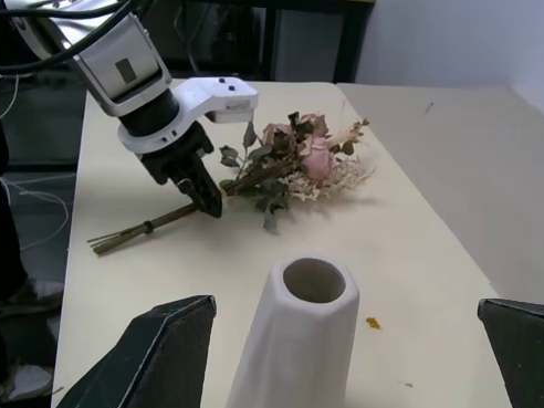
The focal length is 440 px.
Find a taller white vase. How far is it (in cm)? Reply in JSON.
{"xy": [286, 398], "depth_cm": 23.3}
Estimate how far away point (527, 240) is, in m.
0.544
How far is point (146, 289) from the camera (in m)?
0.379
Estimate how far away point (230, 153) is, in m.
0.520
